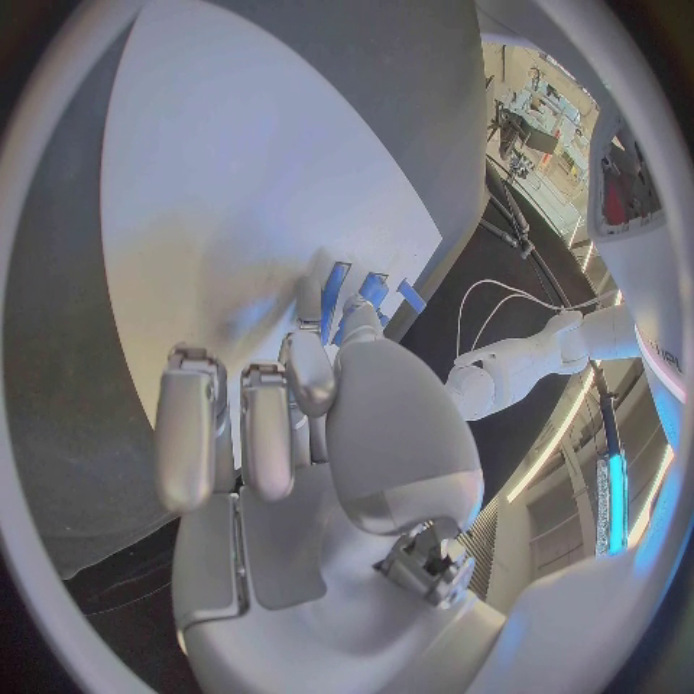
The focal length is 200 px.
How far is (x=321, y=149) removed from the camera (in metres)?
0.074

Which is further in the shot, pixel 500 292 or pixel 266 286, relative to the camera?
pixel 500 292

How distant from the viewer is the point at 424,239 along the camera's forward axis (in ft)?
0.763

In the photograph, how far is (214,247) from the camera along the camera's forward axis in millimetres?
68

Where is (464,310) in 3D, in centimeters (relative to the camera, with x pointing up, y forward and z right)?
(10.9, 64.7, 47.0)

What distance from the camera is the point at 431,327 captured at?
71.9cm

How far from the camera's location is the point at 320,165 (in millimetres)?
79

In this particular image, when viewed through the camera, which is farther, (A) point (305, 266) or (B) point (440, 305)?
(B) point (440, 305)

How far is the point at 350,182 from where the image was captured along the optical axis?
0.098 meters

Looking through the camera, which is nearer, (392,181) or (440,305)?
(392,181)

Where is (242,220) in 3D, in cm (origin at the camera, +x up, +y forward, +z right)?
(4.3, 7.0, -4.2)

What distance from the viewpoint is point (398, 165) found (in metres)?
0.113

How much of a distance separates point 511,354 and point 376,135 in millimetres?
404

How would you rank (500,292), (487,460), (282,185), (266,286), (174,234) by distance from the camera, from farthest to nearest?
(487,460) > (500,292) > (266,286) > (282,185) > (174,234)

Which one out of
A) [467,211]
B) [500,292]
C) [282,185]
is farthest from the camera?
[500,292]

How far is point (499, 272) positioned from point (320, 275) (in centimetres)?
74.6

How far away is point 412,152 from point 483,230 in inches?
26.90

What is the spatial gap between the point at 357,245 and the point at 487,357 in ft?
1.127

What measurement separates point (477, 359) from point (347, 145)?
385 millimetres

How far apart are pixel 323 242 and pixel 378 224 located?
0.182 ft

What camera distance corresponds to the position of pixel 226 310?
0.091 m

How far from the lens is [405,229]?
6.95 inches

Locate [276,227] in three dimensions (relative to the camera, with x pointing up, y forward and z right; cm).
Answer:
(4.6, 8.5, -3.1)
